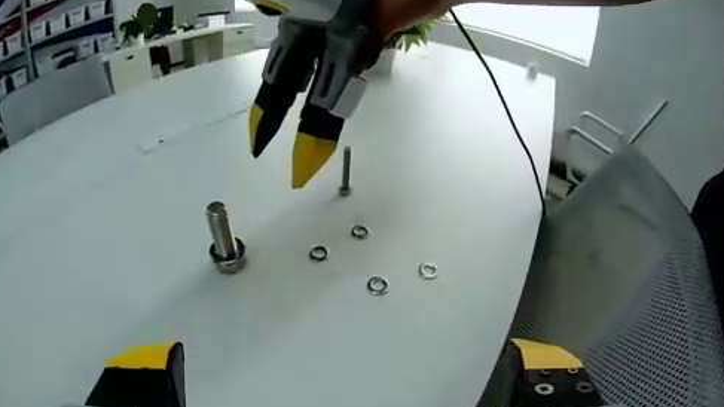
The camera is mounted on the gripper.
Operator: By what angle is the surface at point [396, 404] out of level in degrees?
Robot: 0 deg
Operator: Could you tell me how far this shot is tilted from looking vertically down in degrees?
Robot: 54 deg
